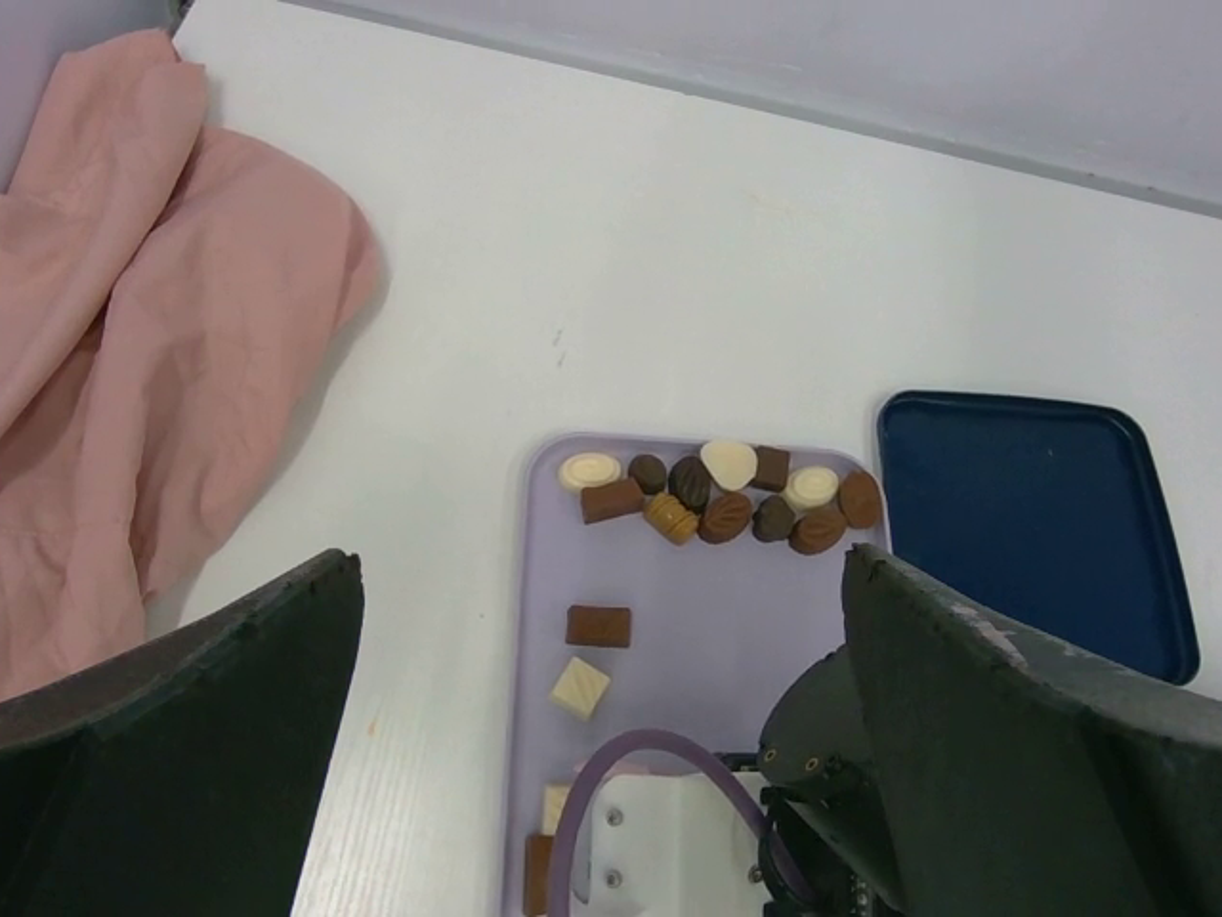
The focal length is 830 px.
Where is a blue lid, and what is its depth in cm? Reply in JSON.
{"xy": [1022, 482], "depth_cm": 53.1}
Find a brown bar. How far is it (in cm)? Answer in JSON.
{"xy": [600, 625], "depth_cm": 45.3}
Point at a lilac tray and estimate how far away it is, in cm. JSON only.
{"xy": [736, 602], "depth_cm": 47.9}
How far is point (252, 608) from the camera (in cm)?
11.1
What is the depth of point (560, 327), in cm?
53.9
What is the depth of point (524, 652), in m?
0.453
